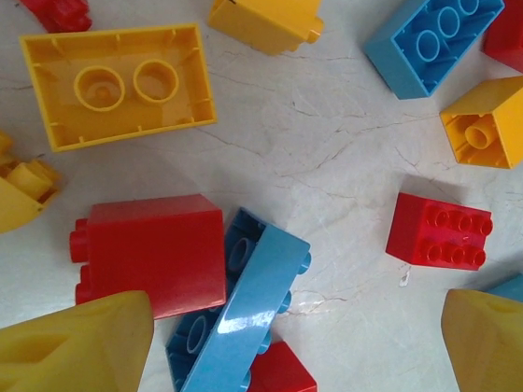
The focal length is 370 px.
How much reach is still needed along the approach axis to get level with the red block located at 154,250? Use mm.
18 mm
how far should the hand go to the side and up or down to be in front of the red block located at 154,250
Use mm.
42 mm left and 5 mm up
